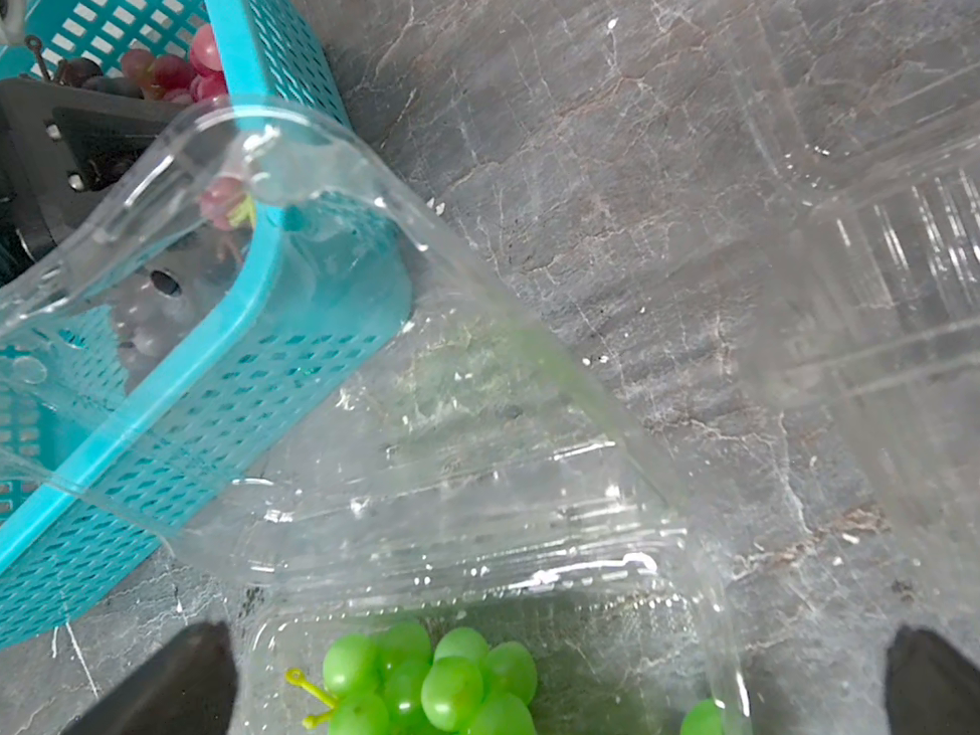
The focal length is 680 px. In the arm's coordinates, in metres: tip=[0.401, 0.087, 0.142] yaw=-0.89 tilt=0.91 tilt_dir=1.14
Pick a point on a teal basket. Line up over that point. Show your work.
Teal basket: at (11, 554)
Where the gripper would land: (791, 585)
Offset right in the picture ≈ -0.252 m
Offset up in the picture ≈ 0.006 m
Picture right, in the arm's axes = (cos(yaw), sin(yaw)) = (cos(-0.89), sin(-0.89)) = (0.629, -0.777)
Picture up, in the arm's axes = (-sin(yaw), cos(yaw)) = (0.777, 0.629)
Move = offset right · picture right + offset up · picture up = -0.252 · (0.629, -0.777) + 0.006 · (0.777, 0.629) = (-0.154, 0.200) m
New position = tip + move = (0.401, 0.087) + (-0.154, 0.200) = (0.247, 0.287) m
Distance to move = √((-0.154)² + 0.200²) = 0.252 m
Already lined up (within 0.02 m)? 0.252 ≥ 0.02, so no
